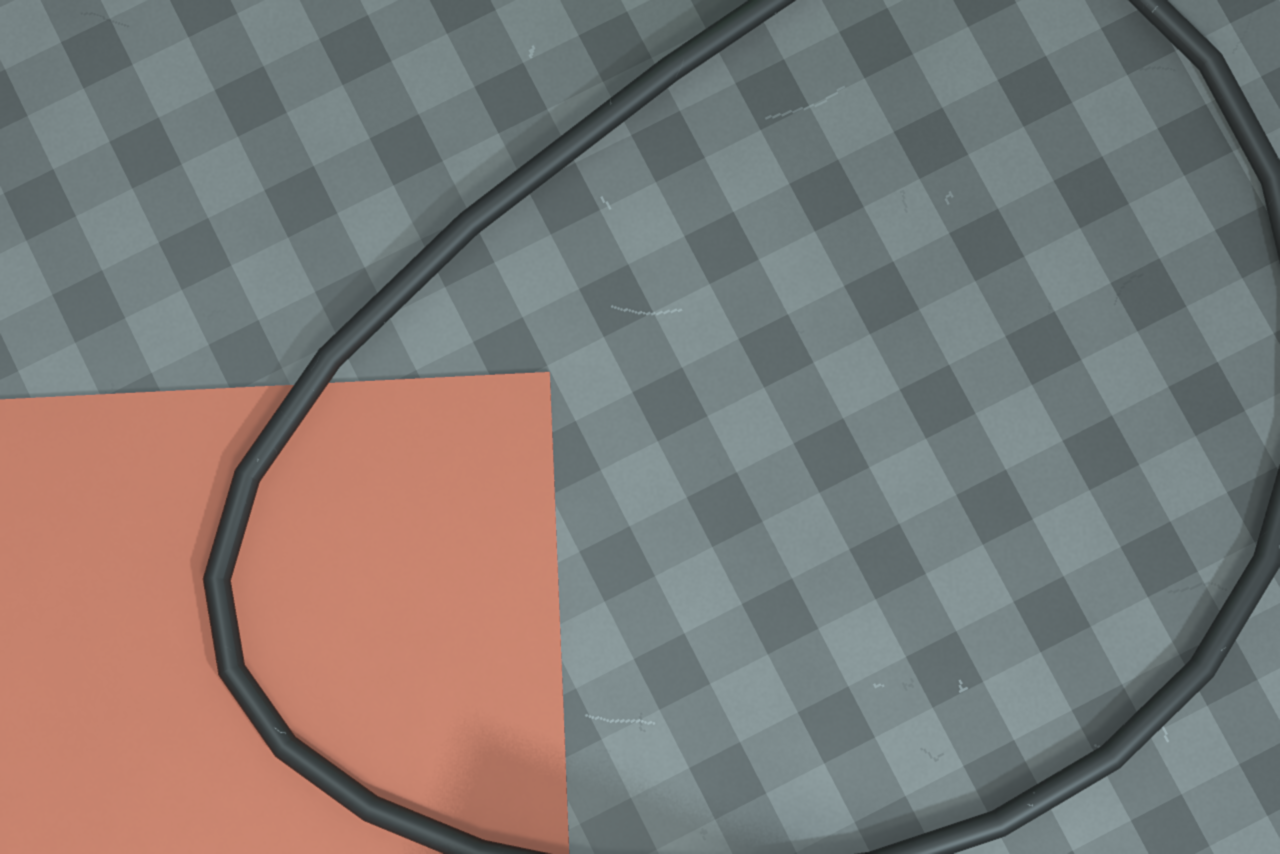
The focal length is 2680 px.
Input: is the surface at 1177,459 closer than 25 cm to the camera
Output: Nope.
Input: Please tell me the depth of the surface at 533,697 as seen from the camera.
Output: 45.5 cm.
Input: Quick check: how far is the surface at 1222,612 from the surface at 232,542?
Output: 16.8 cm.
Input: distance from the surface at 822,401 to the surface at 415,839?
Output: 10.2 cm.
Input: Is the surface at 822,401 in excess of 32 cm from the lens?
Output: Yep.
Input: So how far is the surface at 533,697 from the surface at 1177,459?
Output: 11.8 cm.
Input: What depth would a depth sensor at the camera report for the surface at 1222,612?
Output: 45.1 cm.
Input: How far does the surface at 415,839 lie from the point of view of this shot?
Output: 44.7 cm.
